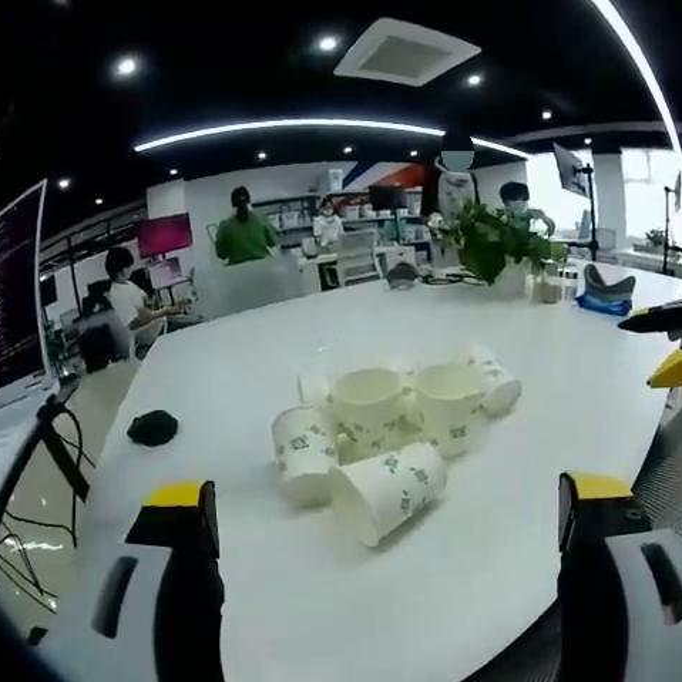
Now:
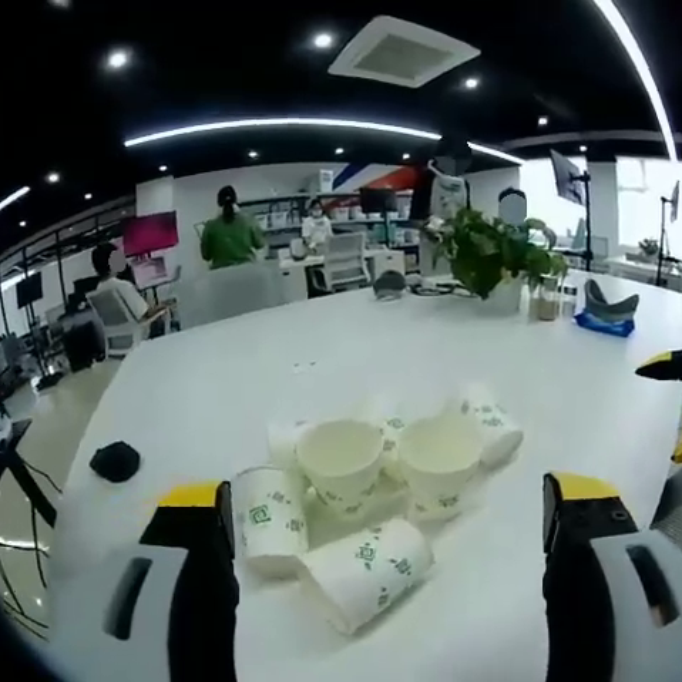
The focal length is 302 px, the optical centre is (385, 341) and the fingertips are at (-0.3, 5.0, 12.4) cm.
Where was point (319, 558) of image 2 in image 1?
[351, 469]
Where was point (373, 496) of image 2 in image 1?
[394, 433]
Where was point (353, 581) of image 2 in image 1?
[380, 483]
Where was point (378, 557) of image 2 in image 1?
[400, 465]
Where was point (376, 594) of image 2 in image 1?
[399, 496]
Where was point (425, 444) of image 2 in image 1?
[437, 384]
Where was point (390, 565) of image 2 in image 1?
[411, 473]
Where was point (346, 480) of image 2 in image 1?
[372, 409]
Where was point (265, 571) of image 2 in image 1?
[301, 498]
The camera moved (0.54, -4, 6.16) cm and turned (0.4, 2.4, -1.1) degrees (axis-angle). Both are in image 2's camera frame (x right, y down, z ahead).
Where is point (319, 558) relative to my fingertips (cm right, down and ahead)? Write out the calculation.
Match in image 1: (351, 469)
Lens distortion: too large to triangulate
Depth: about 14.8 cm
Right of the camera: about -4.1 cm
Down from the camera: about 13.4 cm
From the fingertips = (right, down, depth) - fingertips = (-4.1, 13.4, 14.8) - (-0.3, 5.0, 12.4) = (-3.8, 8.4, 2.4) cm
If I closed now, would that point be between the fingertips? no
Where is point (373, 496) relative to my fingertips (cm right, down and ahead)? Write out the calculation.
Match in image 1: (394, 433)
Lens distortion: too large to triangulate
Depth: about 25.2 cm
Right of the camera: about -1.1 cm
Down from the camera: about 14.2 cm
From the fingertips = (right, down, depth) - fingertips = (-1.1, 14.2, 25.2) - (-0.3, 5.0, 12.4) = (-0.8, 9.2, 12.8) cm
If I closed now, would that point be between the fingertips? no
